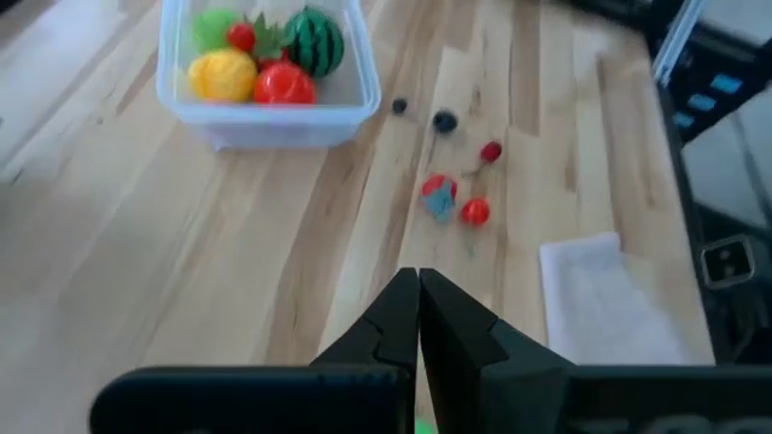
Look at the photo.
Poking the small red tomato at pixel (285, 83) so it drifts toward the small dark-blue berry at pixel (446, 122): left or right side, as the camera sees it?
Left.

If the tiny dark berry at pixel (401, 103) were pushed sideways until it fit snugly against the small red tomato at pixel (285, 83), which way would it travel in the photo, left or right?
Left.

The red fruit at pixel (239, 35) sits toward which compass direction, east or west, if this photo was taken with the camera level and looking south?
East.

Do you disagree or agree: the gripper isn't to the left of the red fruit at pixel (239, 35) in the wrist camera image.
Agree.

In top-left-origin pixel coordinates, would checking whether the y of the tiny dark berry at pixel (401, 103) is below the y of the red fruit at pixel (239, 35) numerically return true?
No.

